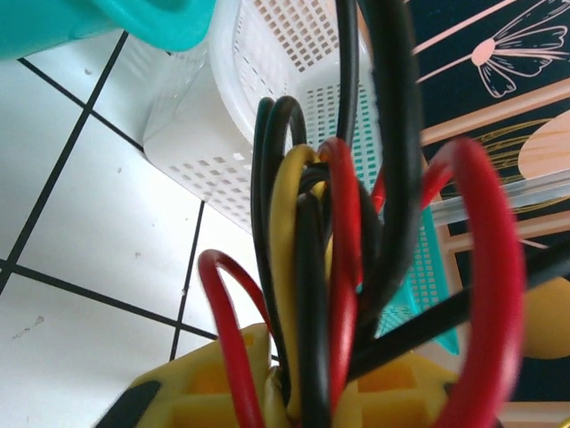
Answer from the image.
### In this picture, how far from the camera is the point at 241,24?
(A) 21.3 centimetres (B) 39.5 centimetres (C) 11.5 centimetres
(B) 39.5 centimetres

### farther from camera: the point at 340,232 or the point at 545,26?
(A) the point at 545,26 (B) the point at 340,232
(A) the point at 545,26

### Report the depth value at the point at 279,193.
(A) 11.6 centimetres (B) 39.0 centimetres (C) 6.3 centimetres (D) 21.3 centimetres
(C) 6.3 centimetres

